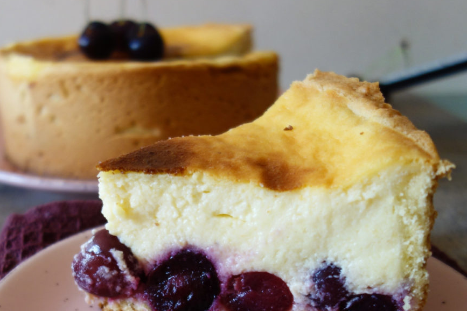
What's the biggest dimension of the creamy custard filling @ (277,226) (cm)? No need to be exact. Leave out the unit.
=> 10
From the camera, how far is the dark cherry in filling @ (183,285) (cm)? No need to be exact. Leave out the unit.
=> 29
